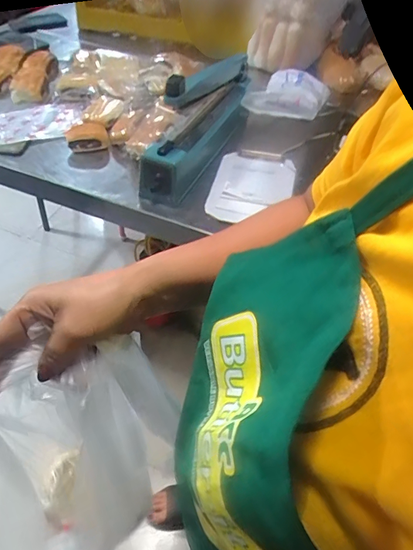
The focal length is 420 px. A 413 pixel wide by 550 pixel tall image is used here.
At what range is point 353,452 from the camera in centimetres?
19.1

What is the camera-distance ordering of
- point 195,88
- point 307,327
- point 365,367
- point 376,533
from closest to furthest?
point 376,533, point 365,367, point 307,327, point 195,88

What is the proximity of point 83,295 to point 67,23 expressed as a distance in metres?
1.214

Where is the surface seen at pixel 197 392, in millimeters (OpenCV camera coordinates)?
(-7, 89, 316)

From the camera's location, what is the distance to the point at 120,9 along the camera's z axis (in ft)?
4.153

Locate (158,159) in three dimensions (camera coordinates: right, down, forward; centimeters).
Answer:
(-8.1, -19.3, 69.8)

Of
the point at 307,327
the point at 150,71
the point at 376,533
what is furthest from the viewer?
the point at 150,71

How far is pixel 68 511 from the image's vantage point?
489 millimetres

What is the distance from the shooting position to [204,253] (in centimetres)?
37.1

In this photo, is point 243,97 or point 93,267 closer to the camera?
point 243,97

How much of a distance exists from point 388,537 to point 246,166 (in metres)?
0.735

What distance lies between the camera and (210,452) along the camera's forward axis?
0.792 feet

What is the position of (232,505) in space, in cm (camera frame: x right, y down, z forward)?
(1.3, 11.5, 20.7)

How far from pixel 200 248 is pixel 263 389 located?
0.529ft

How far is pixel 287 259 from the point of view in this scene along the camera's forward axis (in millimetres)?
276

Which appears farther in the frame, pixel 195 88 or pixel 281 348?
pixel 195 88

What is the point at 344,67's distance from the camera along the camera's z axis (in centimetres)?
103.7

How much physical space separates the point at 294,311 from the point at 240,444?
0.083 meters

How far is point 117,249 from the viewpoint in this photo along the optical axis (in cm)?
160.9

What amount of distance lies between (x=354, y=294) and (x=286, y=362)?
0.174 ft

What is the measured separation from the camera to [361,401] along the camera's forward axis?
0.205 m

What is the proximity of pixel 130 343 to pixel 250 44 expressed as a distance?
100.4 centimetres

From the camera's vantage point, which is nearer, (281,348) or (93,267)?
(281,348)
